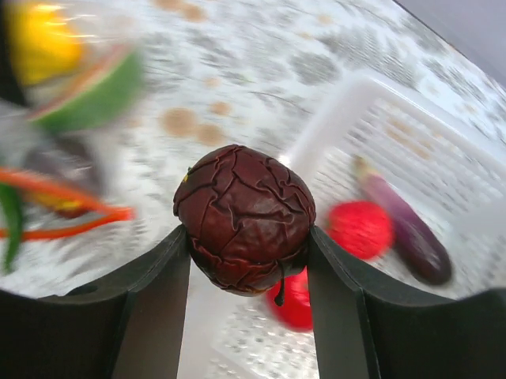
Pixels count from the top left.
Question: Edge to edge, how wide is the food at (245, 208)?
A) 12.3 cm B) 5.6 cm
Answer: B

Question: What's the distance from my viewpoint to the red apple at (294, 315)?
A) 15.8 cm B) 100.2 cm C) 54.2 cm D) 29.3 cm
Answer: D

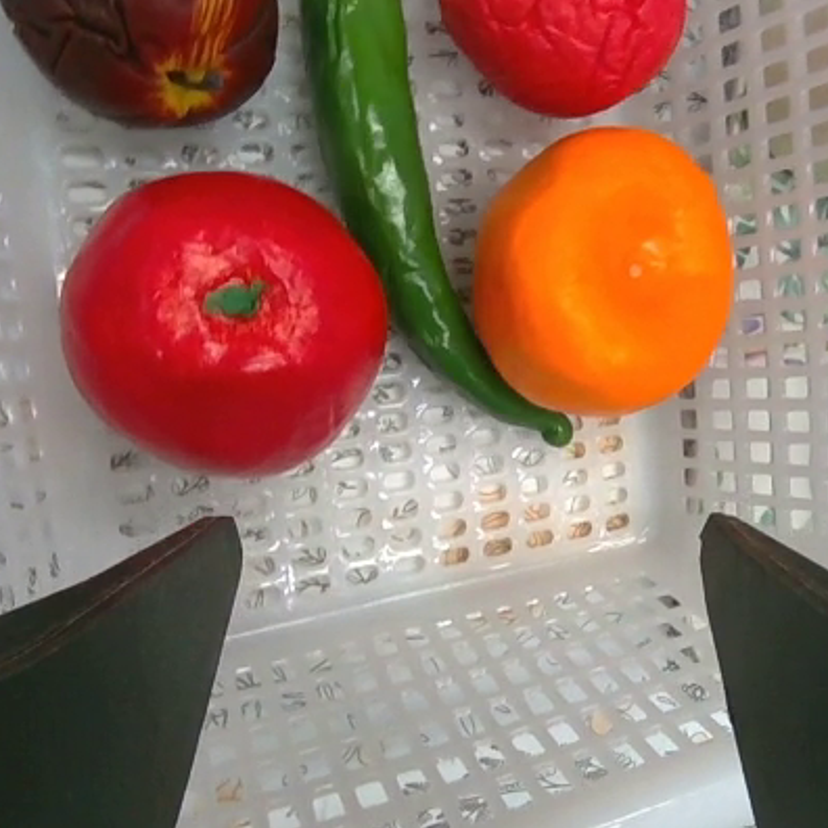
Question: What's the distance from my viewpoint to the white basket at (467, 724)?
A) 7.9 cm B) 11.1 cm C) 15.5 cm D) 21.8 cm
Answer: D

